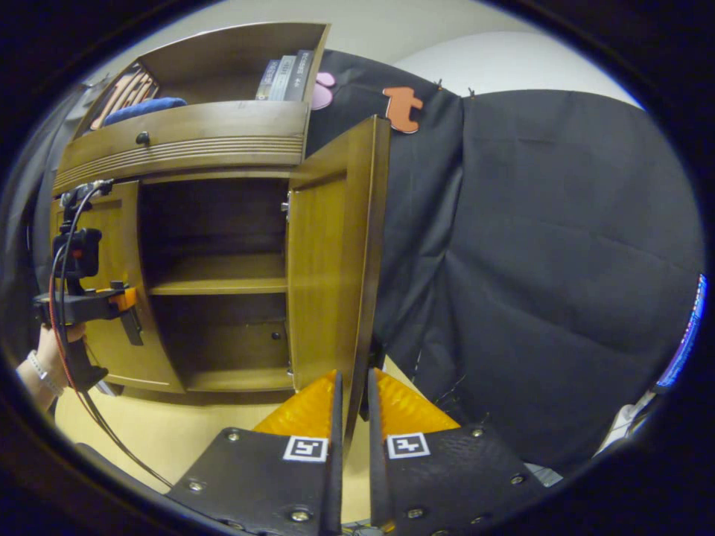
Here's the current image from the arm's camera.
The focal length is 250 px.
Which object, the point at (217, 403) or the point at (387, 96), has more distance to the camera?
the point at (387, 96)
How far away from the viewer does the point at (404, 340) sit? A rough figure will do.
approx. 91 centimetres
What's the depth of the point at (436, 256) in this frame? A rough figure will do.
approx. 84 centimetres
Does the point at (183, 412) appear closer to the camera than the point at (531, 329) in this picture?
yes
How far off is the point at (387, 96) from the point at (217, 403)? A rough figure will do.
approx. 114 centimetres
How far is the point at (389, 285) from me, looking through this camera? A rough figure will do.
approx. 81 centimetres
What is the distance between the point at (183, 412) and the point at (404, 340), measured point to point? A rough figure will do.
approx. 82 centimetres
